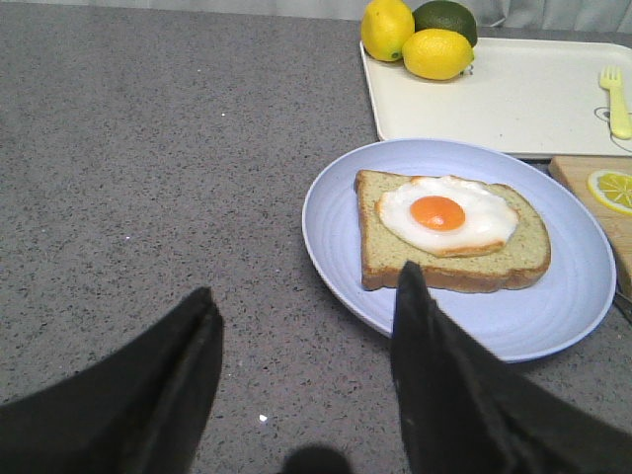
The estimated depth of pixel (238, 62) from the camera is 23.8 in.
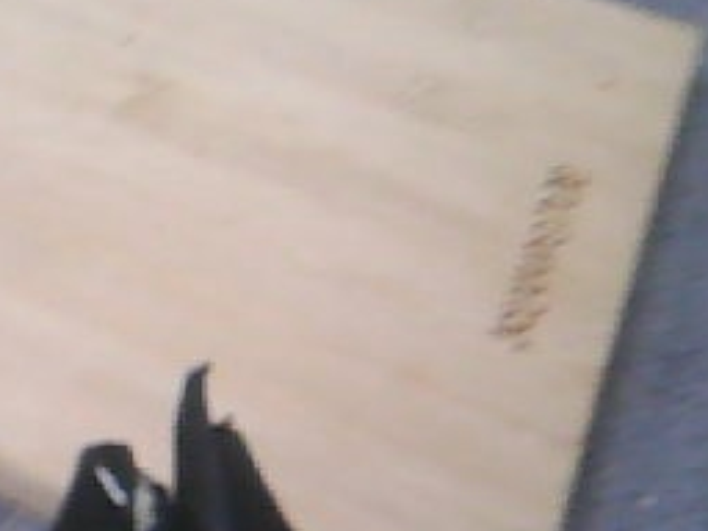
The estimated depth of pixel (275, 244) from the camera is 13.9 in.
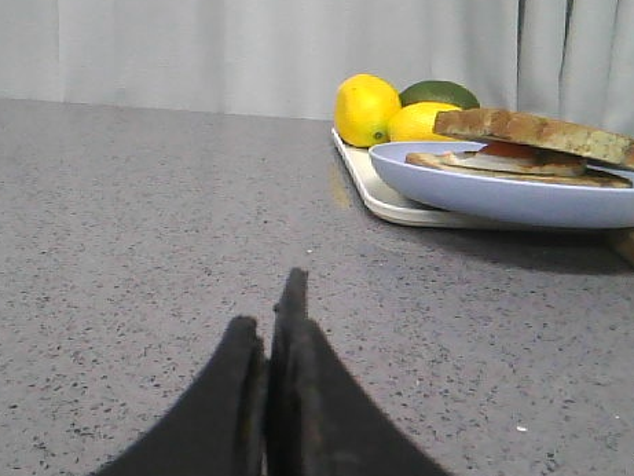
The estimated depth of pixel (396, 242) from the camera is 17.5 in.
